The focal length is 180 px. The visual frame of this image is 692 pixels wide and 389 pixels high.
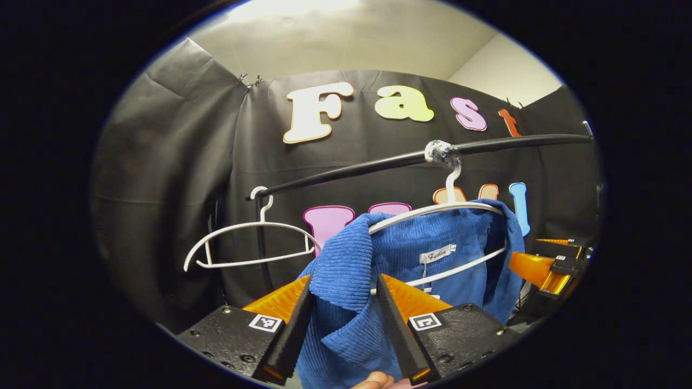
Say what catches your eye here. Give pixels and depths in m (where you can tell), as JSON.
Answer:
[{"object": "dark upright post", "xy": [262, 244], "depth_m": 0.346}, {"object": "black rail", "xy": [351, 172], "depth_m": 0.254}, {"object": "blue ribbed garment", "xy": [432, 254], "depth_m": 0.178}, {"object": "pale ceiling", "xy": [335, 43]}]

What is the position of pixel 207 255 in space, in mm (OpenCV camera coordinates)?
(-248, 121, 227)

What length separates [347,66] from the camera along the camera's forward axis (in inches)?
24.99

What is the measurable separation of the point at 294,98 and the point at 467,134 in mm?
732

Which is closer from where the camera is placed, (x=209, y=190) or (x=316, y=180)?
(x=316, y=180)

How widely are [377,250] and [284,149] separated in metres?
0.510

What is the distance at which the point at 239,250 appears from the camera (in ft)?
1.650

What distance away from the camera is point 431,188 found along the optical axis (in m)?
0.518

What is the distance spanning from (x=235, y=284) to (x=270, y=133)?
2.194ft

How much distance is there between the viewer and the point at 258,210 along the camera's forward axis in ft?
1.162

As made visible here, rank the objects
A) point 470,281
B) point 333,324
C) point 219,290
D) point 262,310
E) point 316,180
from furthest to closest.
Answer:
1. point 219,290
2. point 316,180
3. point 470,281
4. point 333,324
5. point 262,310

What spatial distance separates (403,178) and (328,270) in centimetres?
46.6

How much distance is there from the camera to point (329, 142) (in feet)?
1.795

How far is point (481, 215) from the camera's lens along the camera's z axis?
0.618 feet

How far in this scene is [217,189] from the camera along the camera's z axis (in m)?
0.482

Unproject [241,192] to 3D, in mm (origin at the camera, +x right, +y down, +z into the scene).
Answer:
(-356, -19, 531)

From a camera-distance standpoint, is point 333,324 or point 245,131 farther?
point 245,131

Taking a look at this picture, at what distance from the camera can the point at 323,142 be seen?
54.7 centimetres
